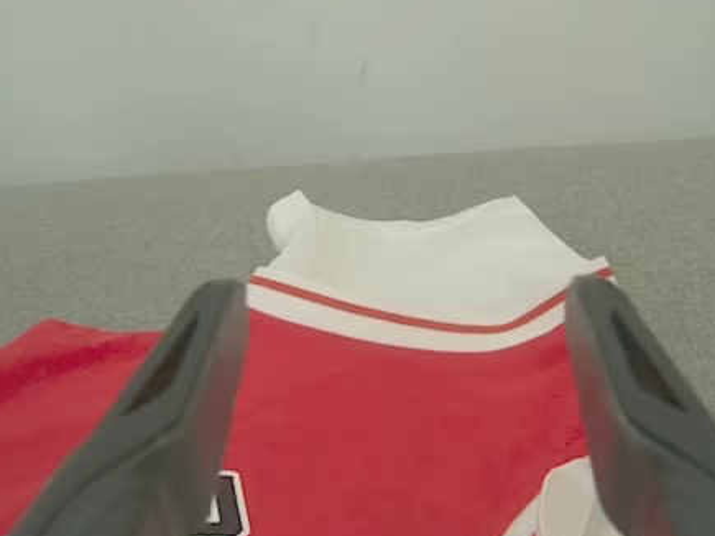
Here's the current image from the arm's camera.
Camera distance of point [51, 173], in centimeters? approx. 70.3cm
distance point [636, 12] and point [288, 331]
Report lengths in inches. approx. 15.1in
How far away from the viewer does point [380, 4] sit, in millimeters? approx. 574mm
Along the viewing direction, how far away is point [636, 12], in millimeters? approx. 545mm
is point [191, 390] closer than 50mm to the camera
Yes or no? no
